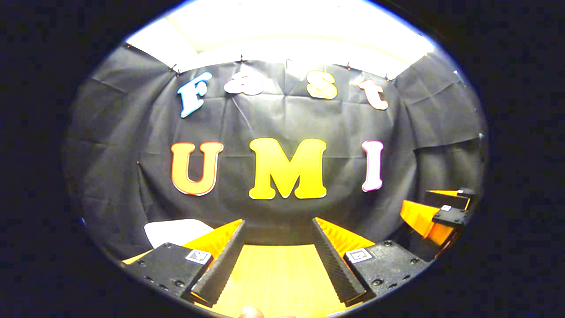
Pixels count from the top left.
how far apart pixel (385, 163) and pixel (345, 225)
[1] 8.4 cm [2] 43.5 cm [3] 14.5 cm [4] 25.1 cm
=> 2
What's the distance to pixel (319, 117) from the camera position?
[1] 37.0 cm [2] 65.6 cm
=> 2
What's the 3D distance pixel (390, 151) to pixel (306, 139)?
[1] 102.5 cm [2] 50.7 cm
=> 2
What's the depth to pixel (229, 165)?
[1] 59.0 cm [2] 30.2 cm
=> 1
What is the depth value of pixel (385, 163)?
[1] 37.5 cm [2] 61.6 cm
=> 2
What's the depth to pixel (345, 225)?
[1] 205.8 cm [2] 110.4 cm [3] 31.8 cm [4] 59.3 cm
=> 4
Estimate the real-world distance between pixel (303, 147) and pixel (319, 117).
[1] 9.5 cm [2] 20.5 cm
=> 2
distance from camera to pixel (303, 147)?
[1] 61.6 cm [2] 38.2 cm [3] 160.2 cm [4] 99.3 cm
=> 1
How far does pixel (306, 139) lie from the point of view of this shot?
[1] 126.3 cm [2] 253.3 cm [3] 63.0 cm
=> 3
